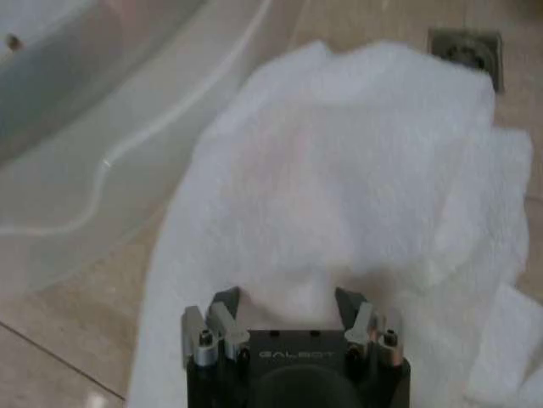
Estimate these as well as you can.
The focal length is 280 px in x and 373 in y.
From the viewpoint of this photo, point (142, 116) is 13 in away.
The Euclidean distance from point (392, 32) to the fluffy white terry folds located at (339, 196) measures 13 in.
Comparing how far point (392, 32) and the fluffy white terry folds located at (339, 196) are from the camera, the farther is point (392, 32).
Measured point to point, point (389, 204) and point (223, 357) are 6 in apart.
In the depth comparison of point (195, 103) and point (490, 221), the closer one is point (490, 221).
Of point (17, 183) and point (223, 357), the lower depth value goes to point (223, 357).
